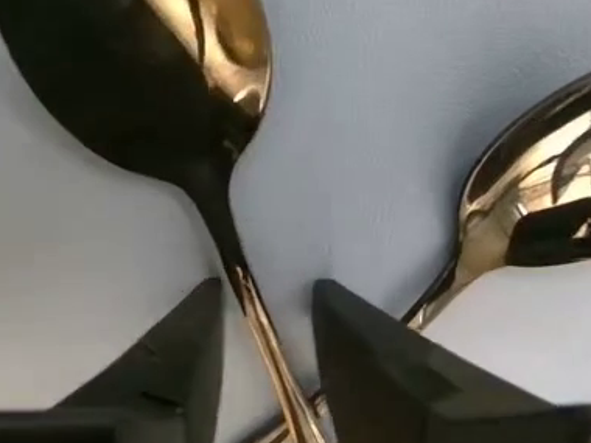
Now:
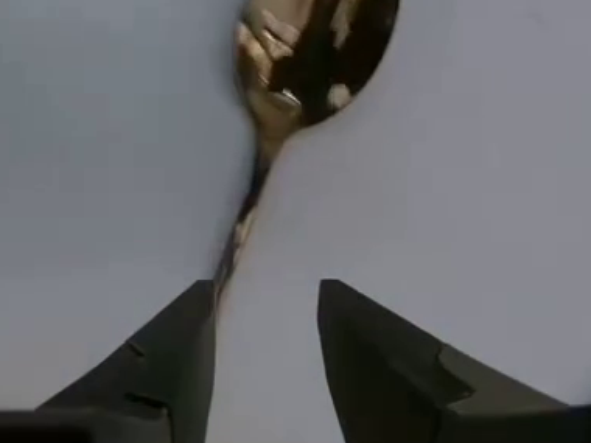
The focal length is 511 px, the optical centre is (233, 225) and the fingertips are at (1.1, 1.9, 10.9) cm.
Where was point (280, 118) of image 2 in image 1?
[485, 247]
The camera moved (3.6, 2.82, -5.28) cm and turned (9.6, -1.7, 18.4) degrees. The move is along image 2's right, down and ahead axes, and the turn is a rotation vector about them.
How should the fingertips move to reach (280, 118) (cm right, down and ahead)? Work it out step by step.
Match in image 1: (485, 247)
Lens distortion: small
Without the rotation = (485, 247) rotated by (-9.6, 1.7, -18.4) degrees = (514, 248)
Shift in x = 514 - 280 = 234 px
Pixels from centre = 514 - 233 = 281 px
Depth = (focal length * move right - pixels from centre * move ahead) / shift = (511 * 3.6 - 281 * (-5.28)) / 234 = (1839.6 - (-1483.68)) / 234 = 3323.28 / 234 = 14.2 cm
Right of the camera = (x - centre x) * depth / focal length = (280 - 233) * 14.2 / 511 = 1.3 cm
Down from the camera = (y - centre y) * depth / focal length = (118 - 225) * 14.2 / 511 = -3.0 cm
From the fingertips = (right, down, depth) - fingertips = (1.3, -3.0, 14.2) - (1.1, 1.9, 10.9) = (0.2, -4.9, 3.3) cm
If I closed now, would that point be between the fingertips? no
